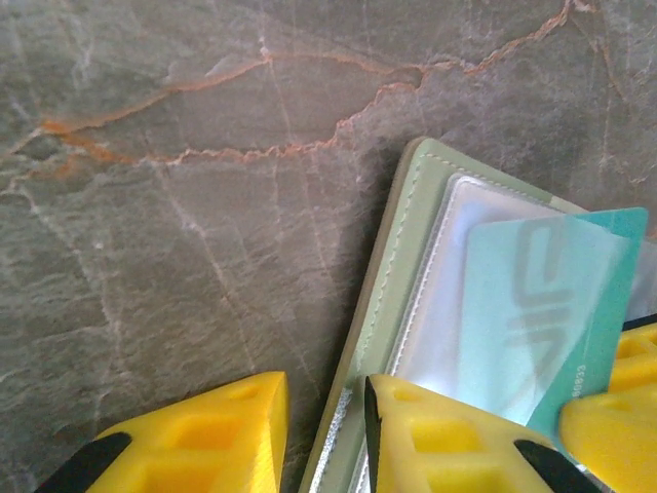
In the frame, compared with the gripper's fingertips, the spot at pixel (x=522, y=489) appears lower.
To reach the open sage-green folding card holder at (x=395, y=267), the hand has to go right.
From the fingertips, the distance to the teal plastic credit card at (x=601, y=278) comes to 8.6 centimetres.
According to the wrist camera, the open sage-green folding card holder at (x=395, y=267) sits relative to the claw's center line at 2.9 centimetres up.
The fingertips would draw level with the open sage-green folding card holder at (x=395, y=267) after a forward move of 0.9 centimetres.
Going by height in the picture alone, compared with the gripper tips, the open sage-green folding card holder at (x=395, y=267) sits higher.
